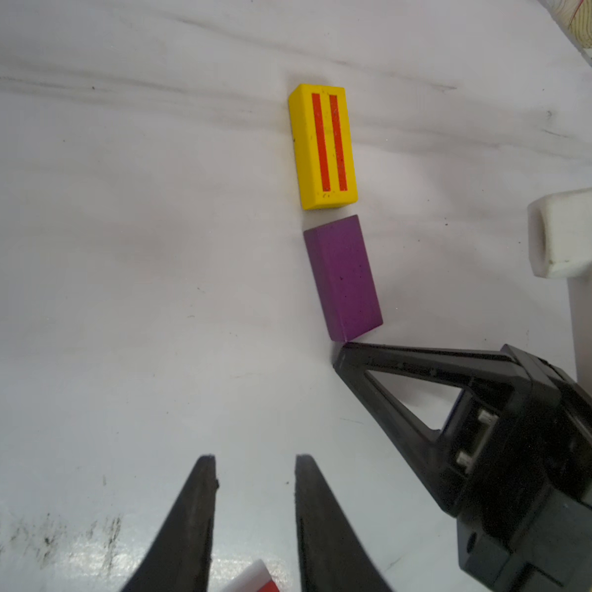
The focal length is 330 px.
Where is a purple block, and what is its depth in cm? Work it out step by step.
Position in the image: (335, 241)
Endpoints: (329, 223), (359, 336)
Size in pixels = sqrt((359 - 329)**2 + (336 - 223)**2) = 117 px
Real size ~ 5.8 cm
Distance = focal length * real size / size in pixels = 330 * 5.8 / 117 = 16.4 cm
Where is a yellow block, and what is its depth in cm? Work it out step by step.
Position in the image: (315, 103)
Endpoints: (294, 149), (350, 141)
Size in pixels = sqrt((350 - 294)**2 + (149 - 141)**2) = 57 px
Real size ~ 3.0 cm
Distance = focal length * real size / size in pixels = 330 * 3.0 / 57 = 17.4 cm
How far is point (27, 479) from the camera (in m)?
0.131
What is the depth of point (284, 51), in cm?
17.9
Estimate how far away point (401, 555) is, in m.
0.206
